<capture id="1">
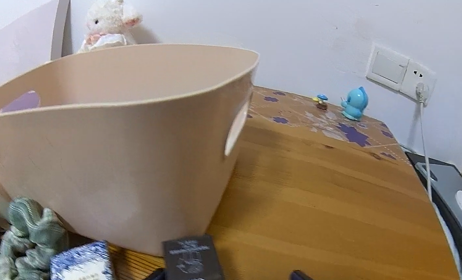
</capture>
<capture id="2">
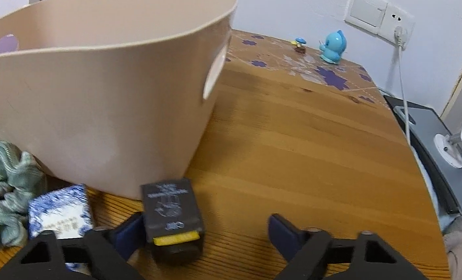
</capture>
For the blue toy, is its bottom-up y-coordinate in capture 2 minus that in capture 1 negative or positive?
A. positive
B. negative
A
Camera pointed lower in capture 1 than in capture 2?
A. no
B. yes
A
